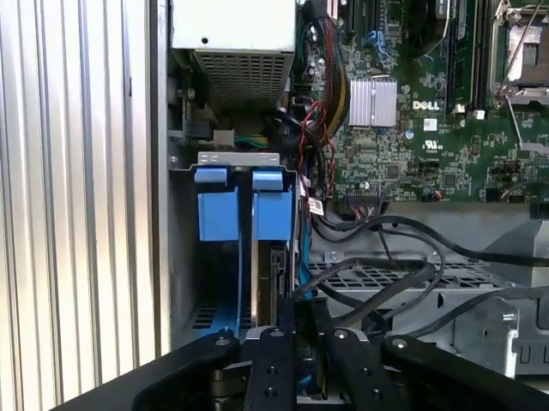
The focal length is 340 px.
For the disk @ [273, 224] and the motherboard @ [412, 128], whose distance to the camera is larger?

The motherboard.

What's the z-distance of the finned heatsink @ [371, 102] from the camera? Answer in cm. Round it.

31 cm.

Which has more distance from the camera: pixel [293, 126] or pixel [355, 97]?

Pixel [355, 97].

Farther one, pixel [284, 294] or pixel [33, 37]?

Pixel [33, 37].

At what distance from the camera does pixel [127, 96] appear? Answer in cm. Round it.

33 cm.

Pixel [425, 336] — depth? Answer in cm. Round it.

26 cm.

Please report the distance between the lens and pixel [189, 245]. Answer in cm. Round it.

23 cm.

